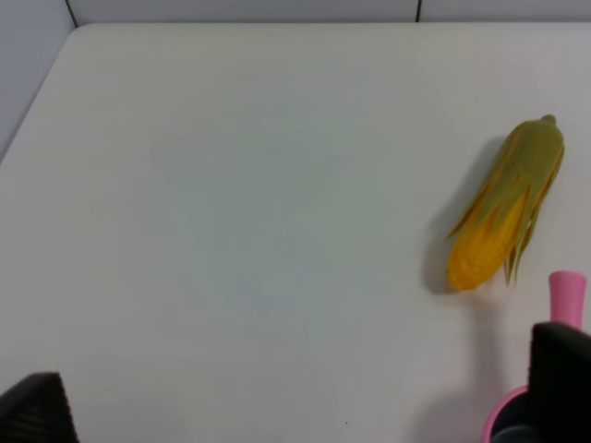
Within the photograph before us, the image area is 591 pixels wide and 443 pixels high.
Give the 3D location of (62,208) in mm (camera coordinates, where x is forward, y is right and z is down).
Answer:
(491, -207, -15)

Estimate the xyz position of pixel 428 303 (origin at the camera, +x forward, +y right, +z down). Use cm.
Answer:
(42.0, 9.6, 5.9)

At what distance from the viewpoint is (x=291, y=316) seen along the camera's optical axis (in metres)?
0.417

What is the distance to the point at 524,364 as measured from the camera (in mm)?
388

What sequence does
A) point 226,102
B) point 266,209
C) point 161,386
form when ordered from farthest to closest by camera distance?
point 226,102 → point 266,209 → point 161,386

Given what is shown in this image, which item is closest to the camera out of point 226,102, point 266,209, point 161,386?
point 161,386

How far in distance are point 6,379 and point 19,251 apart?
11.4 cm

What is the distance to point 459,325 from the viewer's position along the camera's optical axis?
408mm

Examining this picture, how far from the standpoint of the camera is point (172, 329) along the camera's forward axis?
1.350 feet

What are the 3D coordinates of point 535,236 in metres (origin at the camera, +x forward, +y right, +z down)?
(0.454, 0.189, 0.009)

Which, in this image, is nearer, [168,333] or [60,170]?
[168,333]

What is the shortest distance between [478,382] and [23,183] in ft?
1.375

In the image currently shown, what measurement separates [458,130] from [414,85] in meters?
0.081

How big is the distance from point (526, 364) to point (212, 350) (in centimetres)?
21.8

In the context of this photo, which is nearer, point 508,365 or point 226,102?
point 508,365

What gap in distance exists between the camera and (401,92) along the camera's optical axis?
581mm

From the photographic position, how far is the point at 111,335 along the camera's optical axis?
40.9 centimetres

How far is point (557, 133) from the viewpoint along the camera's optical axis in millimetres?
470

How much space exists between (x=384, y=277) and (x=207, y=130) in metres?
0.237

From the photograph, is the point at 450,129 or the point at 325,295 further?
the point at 450,129

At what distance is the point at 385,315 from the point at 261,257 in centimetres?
10.9

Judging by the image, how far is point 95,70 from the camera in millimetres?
621

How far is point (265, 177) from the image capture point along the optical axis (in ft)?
1.670
